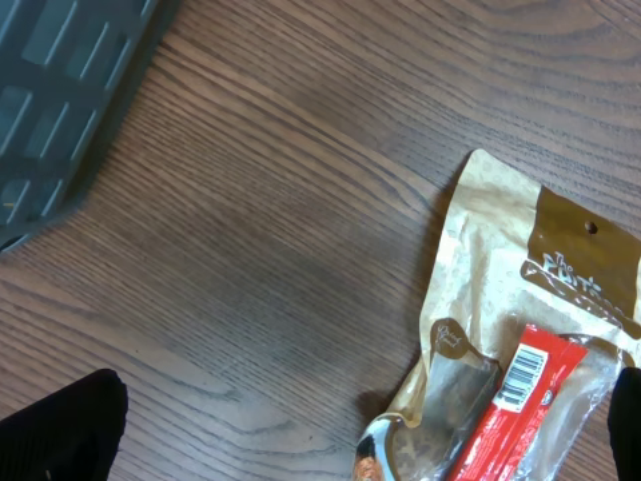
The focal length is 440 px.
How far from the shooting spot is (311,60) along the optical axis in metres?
0.24

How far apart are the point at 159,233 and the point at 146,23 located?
110mm

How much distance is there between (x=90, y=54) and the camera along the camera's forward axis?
180 millimetres

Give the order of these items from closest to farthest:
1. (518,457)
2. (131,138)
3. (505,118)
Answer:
(518,457) < (505,118) < (131,138)

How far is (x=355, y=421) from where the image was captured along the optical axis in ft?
0.84

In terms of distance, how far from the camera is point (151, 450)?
0.896 feet

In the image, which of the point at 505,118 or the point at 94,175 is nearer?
the point at 505,118

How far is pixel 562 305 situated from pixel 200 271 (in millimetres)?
196

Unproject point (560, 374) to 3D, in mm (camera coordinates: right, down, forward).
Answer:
(115, 64, 198)

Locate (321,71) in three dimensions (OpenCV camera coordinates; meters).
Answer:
(0.001, -0.093, 0.241)

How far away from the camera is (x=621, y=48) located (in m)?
0.22

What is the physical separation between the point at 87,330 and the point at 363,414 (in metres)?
0.17

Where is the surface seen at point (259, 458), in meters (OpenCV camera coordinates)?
(-0.036, 0.133, 0.266)

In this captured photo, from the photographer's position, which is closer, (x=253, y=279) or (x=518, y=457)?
(x=518, y=457)

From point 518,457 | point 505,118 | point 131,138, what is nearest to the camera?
point 518,457

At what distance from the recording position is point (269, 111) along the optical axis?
0.806ft

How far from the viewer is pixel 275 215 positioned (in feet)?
0.82

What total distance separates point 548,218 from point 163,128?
21.8 cm

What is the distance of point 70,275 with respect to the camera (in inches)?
10.53

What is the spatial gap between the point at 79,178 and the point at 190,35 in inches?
3.85

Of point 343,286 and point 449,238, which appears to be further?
point 343,286

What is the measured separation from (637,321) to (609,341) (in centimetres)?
2.4

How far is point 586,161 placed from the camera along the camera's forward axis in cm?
23.0
